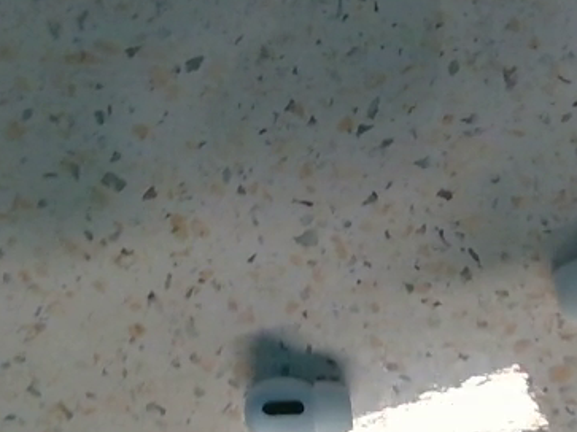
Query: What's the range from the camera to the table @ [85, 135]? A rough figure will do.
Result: The depth is 12 cm.
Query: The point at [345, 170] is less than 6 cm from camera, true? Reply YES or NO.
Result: NO
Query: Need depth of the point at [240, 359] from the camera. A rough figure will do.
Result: I'd estimate 13 cm.
